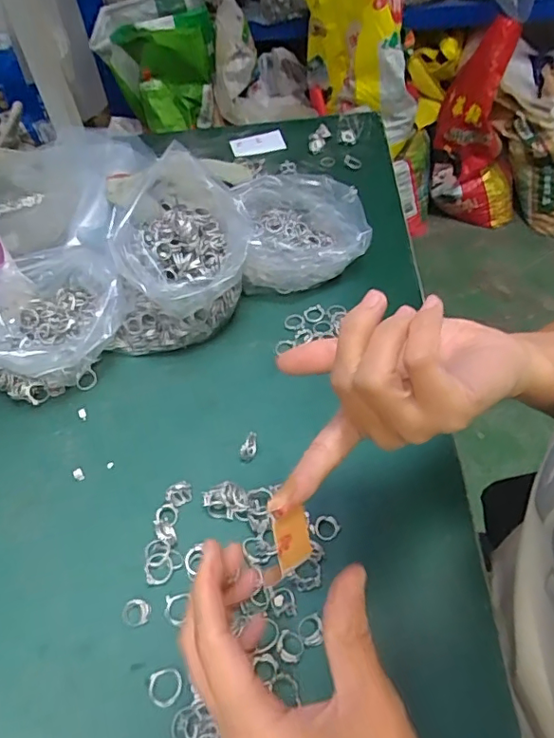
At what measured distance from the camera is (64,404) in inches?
20.48

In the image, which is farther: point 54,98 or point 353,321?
point 54,98

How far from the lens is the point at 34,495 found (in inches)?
18.15

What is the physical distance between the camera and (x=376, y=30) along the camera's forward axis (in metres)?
1.456

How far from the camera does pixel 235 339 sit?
1.829 ft

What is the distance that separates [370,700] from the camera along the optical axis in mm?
198

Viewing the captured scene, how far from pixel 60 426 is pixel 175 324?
0.143m

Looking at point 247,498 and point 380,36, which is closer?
point 247,498

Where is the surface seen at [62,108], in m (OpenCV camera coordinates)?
(-0.302, -0.366, 0.766)

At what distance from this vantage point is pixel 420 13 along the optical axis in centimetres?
158.4

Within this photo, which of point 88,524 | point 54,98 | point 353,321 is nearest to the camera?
point 353,321

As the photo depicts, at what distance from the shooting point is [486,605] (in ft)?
1.221

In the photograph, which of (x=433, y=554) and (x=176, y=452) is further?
(x=176, y=452)

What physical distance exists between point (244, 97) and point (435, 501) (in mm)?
1508

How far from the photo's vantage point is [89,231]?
0.668 metres

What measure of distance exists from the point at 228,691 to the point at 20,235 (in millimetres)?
612

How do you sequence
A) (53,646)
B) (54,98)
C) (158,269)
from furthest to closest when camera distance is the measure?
(54,98) > (158,269) > (53,646)

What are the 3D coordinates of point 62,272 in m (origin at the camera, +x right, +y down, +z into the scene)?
(-0.217, -0.097, 0.549)

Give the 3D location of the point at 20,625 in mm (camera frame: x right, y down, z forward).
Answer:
(-186, 186, 394)

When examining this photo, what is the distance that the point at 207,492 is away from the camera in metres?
0.432

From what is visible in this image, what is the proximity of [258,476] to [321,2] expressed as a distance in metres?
1.389

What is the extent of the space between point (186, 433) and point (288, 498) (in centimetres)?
26.6

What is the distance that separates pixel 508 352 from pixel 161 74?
5.419 feet
